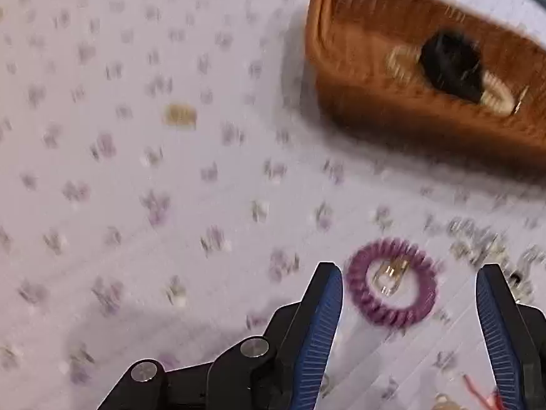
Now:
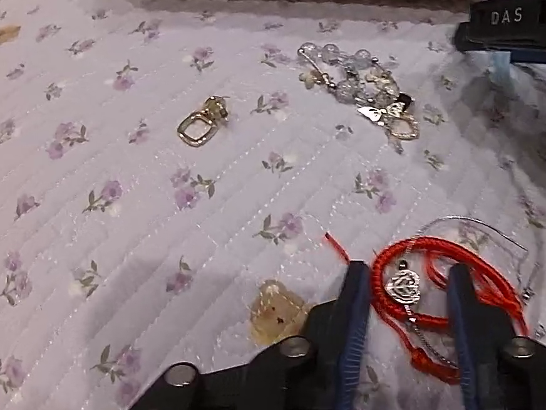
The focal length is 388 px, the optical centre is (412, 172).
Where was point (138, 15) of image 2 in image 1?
[322, 150]
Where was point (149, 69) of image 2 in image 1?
[342, 215]
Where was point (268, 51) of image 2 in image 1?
[427, 219]
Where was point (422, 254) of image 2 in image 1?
hidden
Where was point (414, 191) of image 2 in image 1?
hidden
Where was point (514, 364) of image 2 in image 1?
on the gripper
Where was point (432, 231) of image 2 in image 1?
hidden
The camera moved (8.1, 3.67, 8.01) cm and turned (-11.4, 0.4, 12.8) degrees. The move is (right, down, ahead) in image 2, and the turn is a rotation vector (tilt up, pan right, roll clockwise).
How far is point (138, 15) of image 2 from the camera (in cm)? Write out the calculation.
Same point in image 1: (322, 150)
Lens distortion: too large to triangulate
Depth ≈ 15.9 cm
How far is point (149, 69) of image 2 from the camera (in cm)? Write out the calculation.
Same point in image 1: (342, 215)
Lens distortion: too large to triangulate
Depth ≈ 14.5 cm
